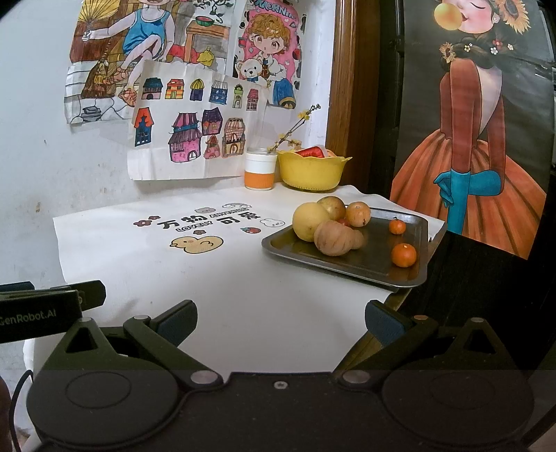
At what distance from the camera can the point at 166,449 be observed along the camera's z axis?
3.1 cm

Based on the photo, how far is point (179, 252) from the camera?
11.88 inches

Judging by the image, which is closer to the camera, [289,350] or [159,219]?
[289,350]

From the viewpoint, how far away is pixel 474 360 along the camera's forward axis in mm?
50

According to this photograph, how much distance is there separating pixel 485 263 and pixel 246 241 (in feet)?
2.800

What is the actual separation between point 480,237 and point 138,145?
1028mm

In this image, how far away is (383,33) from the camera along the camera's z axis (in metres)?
0.705

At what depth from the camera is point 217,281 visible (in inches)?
10.07

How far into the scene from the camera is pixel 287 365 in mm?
165

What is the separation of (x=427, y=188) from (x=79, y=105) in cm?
101.2

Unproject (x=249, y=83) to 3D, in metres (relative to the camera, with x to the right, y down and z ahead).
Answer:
(-0.081, -0.401, 0.581)

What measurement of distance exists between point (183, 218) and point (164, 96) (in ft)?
0.881

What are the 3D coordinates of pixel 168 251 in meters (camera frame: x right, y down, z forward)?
(-0.139, 0.015, 0.301)

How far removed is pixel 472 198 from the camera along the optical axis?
0.697 meters

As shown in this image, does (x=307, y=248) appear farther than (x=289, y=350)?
Yes

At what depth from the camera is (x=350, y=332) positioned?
0.653 feet

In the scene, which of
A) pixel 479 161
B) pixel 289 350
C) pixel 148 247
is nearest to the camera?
pixel 289 350

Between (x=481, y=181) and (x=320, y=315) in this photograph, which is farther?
(x=481, y=181)

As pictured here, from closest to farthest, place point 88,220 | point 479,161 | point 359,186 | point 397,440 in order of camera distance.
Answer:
point 397,440 → point 88,220 → point 479,161 → point 359,186

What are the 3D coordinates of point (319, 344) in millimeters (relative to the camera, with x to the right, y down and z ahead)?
(30, 80, 187)

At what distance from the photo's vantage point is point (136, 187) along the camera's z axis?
0.471 m

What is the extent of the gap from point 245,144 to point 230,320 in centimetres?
54.5

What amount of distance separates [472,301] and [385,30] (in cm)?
108.6
